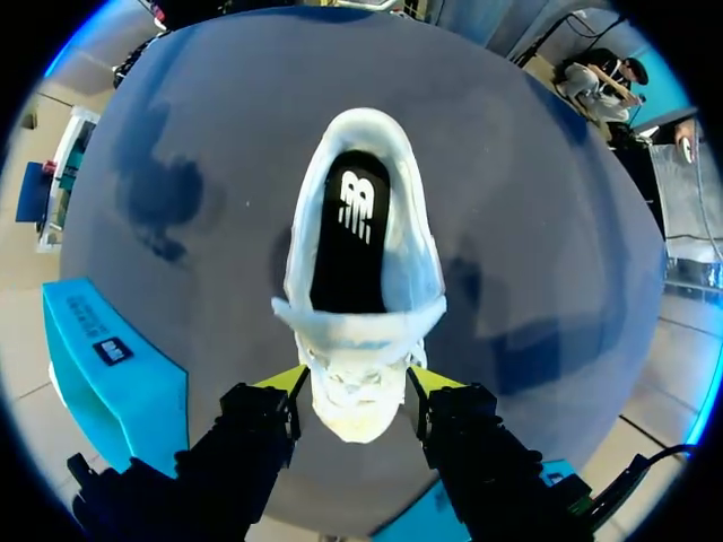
The dark insole at (x=351, y=220) is at a depth of 7.7 in.
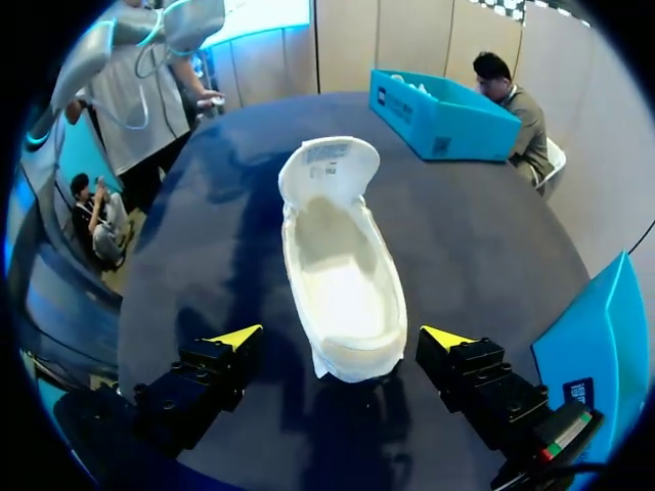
The point at (x=264, y=104) is at a depth of 26.5 in.
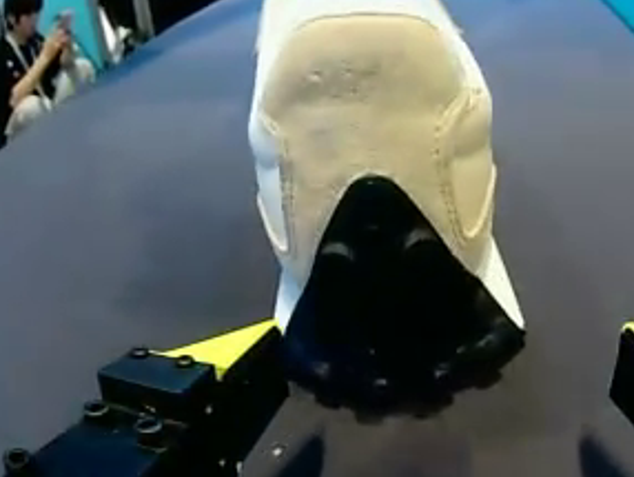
The point at (x=324, y=254) is at a depth of 4.7 in.
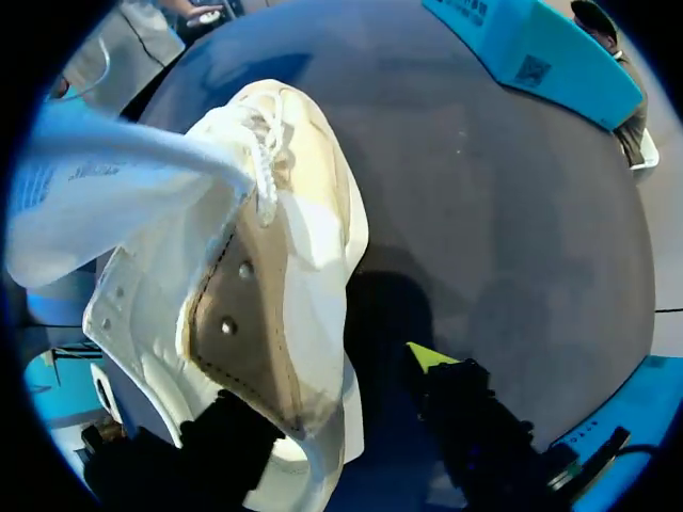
The point at (x=381, y=185) is at a depth of 6.1 in.
